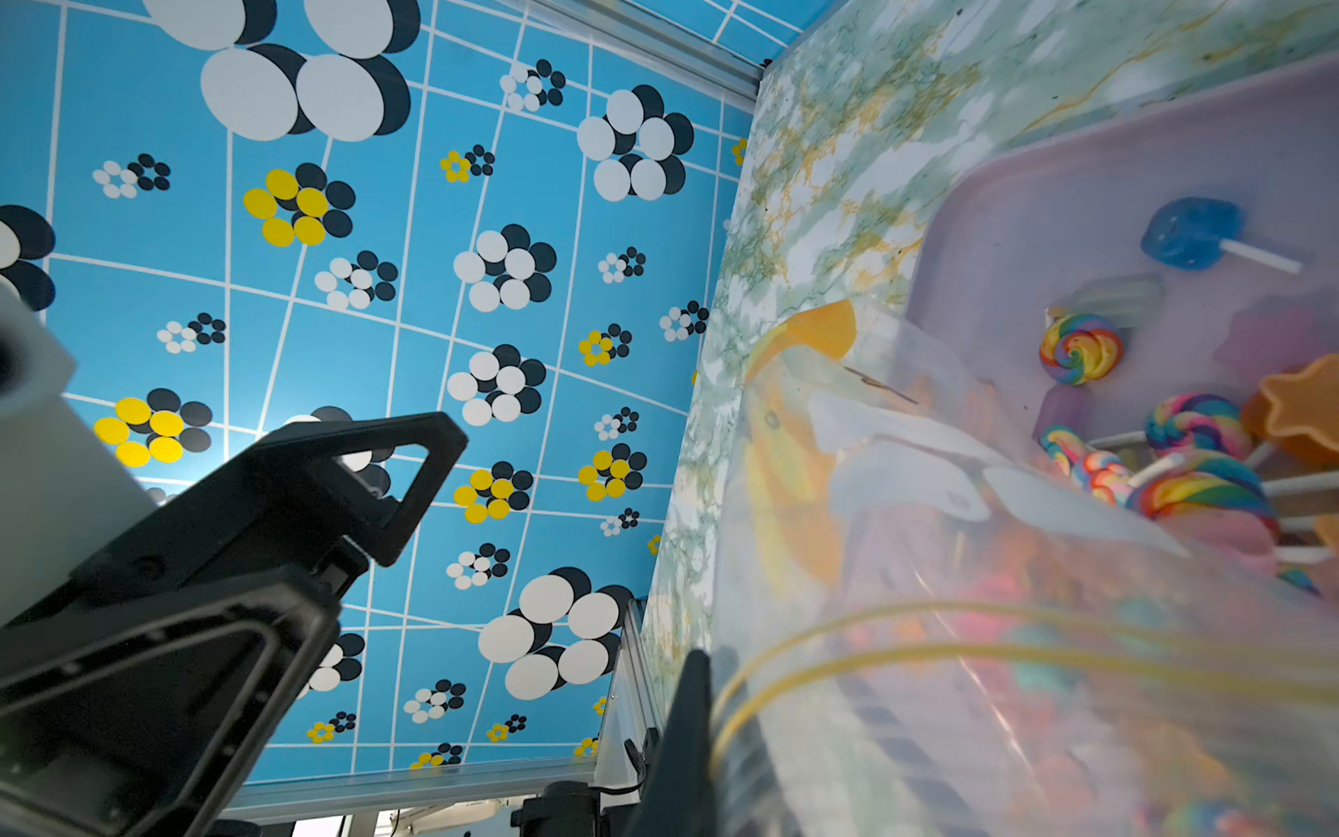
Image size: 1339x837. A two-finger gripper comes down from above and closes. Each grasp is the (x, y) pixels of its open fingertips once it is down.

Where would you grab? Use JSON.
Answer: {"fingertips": [[1050, 299], [1124, 408]]}

